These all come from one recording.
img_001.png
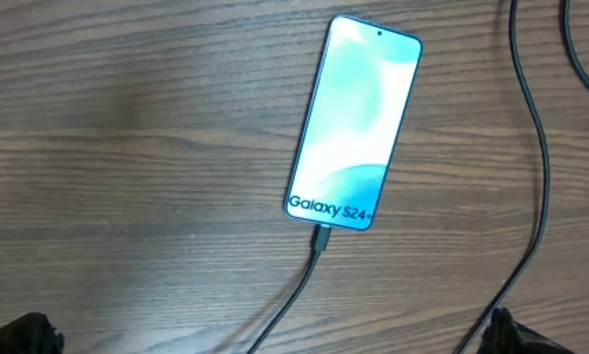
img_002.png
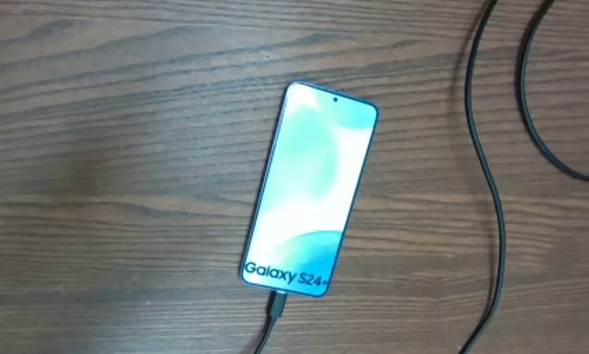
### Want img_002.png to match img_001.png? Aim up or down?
down

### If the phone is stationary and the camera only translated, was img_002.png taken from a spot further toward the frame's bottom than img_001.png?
no

